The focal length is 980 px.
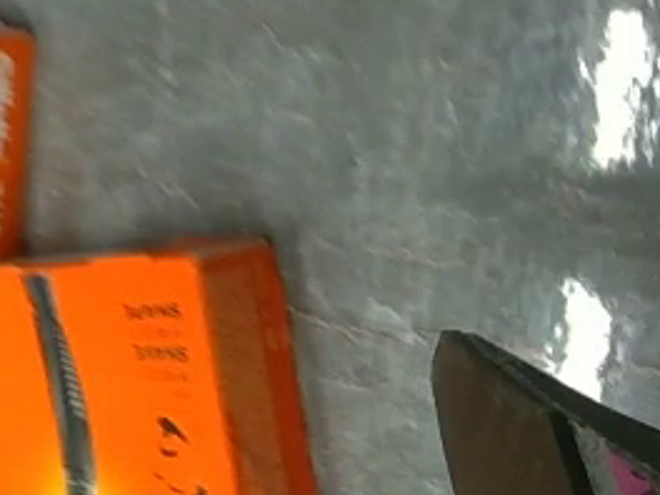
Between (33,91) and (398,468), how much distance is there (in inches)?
5.62

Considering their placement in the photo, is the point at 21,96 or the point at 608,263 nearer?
the point at 608,263

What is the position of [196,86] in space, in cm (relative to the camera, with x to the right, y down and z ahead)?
(-3.2, -3.8, 23.1)

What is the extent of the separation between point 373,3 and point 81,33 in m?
0.09

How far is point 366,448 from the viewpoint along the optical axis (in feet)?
0.72

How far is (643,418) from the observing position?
18.3 cm

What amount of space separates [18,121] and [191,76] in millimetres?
65

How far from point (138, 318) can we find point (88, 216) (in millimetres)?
51

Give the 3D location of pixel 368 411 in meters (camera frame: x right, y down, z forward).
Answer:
(0.008, 0.036, 0.218)

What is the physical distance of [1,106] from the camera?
26.0 cm

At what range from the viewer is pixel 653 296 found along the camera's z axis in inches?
7.03

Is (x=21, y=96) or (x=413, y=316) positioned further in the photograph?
(x=21, y=96)

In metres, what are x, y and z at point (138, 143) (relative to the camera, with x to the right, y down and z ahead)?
(-0.049, -0.027, 0.245)

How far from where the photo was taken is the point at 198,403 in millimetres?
215

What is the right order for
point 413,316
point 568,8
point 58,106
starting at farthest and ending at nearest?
point 58,106 > point 413,316 > point 568,8

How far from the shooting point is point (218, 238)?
0.23 m

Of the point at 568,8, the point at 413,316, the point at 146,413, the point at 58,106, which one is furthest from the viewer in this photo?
the point at 58,106

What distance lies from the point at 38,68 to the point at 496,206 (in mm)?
140

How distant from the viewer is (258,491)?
0.22 m

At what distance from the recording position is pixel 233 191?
23.0 cm

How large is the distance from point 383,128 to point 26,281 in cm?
10.3

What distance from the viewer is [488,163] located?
191mm

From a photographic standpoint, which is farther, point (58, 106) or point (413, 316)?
point (58, 106)
